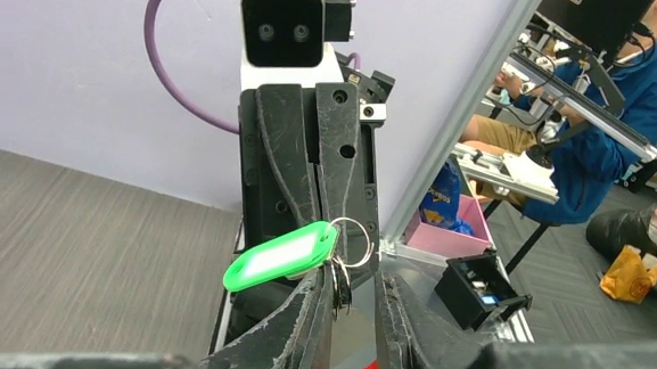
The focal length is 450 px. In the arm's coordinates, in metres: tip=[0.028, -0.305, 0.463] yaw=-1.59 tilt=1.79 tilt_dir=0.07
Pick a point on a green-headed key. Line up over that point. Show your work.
Green-headed key: pixel (282, 256)
Going straight down, the gripper lands: below the image
Offset right in the image ≈ -0.024 m
Offset up in the image ≈ 0.011 m
Image right, in the arm's axes = (cos(yaw), sin(yaw)) = (cos(-1.59), sin(-1.59)) = (-0.019, -1.000)
Image up, in the arm's axes = (-sin(yaw), cos(yaw)) = (1.000, -0.019)
Move = offset right · image right + offset up · image up = -0.024 · (-0.019, -1.000) + 0.011 · (1.000, -0.019) = (0.011, 0.024) m
New position = tip + move = (0.028, -0.305) + (0.011, 0.024) = (0.039, -0.281) m
Length of the move = √(0.011² + 0.024²) = 0.026 m
Lined up before moving (within 0.02 m)? 0.026 ≥ 0.02, so no
